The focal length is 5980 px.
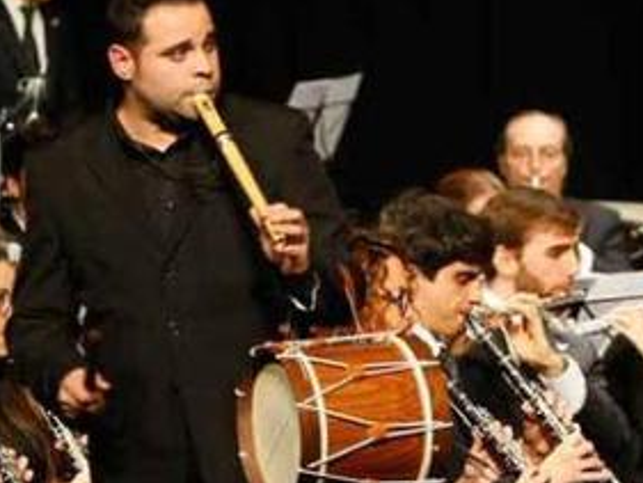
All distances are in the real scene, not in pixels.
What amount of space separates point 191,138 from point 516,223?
13.0 feet

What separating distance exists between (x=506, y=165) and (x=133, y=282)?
8620mm

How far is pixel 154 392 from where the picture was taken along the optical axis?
939 centimetres

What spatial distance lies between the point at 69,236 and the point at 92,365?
23cm

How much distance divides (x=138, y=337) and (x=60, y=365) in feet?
0.43

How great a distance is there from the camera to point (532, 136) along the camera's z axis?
17937 mm

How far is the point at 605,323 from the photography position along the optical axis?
14116 mm

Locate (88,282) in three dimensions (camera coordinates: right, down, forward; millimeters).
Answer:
(-371, 66, 9526)

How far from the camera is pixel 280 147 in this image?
9509 millimetres

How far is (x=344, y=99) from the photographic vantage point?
19278 mm

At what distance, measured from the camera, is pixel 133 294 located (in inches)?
372

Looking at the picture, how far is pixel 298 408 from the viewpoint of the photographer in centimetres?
901

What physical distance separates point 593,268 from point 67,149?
26.4 ft

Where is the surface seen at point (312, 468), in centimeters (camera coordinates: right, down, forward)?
(-1, 34, 908)

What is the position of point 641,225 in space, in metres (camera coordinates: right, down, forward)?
(1.07, -0.05, 19.99)

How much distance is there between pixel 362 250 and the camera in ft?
34.0

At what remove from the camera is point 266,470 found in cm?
918

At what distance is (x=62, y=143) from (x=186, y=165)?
22cm
